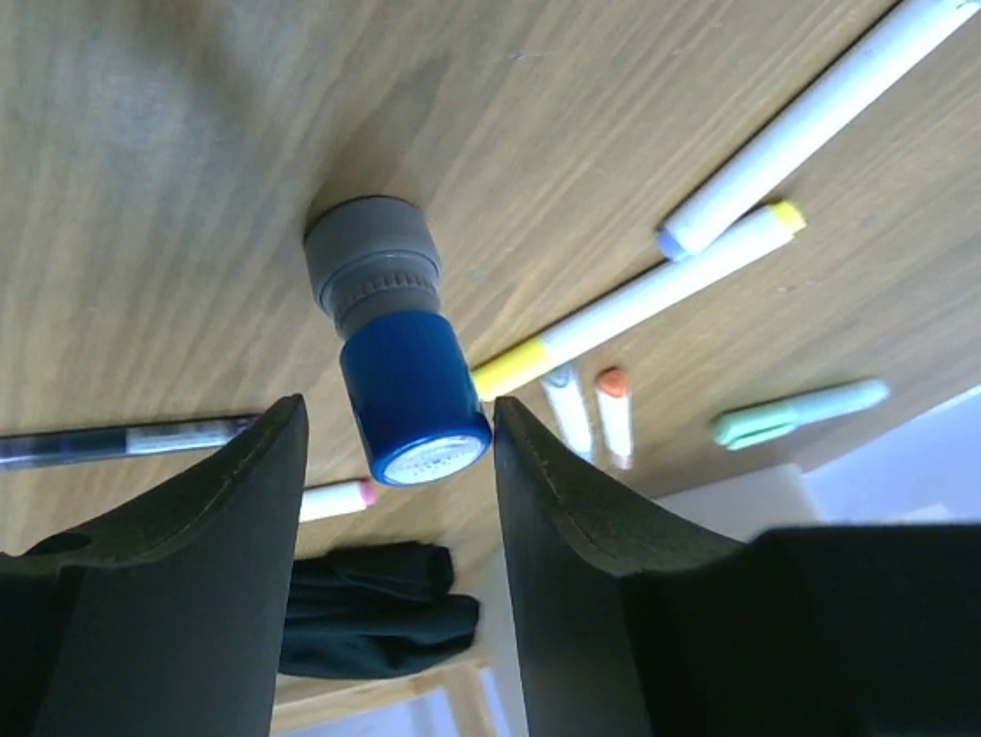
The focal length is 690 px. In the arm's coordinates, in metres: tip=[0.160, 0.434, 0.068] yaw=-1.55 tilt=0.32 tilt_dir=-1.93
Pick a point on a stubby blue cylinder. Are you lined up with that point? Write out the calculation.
Stubby blue cylinder: at (416, 406)
Spot straight below the gripper: (399, 412)
Error right in the picture ≈ 0.002 m
Error up in the picture ≈ 0.012 m
Picture right, in the arm's axes = (cos(yaw), sin(yaw)) = (cos(-1.55), sin(-1.55)) = (0.021, -1.000)
Picture up, in the arm's axes = (-sin(yaw), cos(yaw)) = (1.000, 0.021)
Move = error right × picture right + error up × picture up = 0.002 × (0.021, -1.000) + 0.012 × (1.000, 0.021) = (0.012, -0.002) m
New position = tip + move = (0.160, 0.434) + (0.012, -0.002) = (0.172, 0.432) m
Length of the move = √(0.012² + (-0.002)²) = 0.012 m
Lined up (within 0.02 m)? 0.012 < 0.02, so yes
